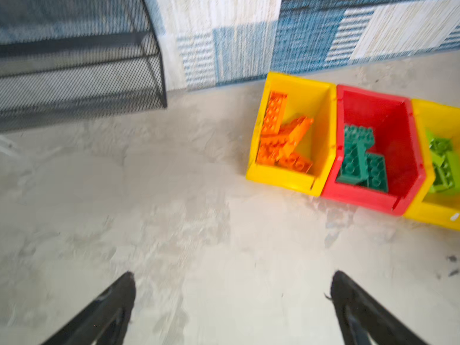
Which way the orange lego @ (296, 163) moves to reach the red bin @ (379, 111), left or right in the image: right.
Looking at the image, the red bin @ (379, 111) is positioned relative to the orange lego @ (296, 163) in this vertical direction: up.
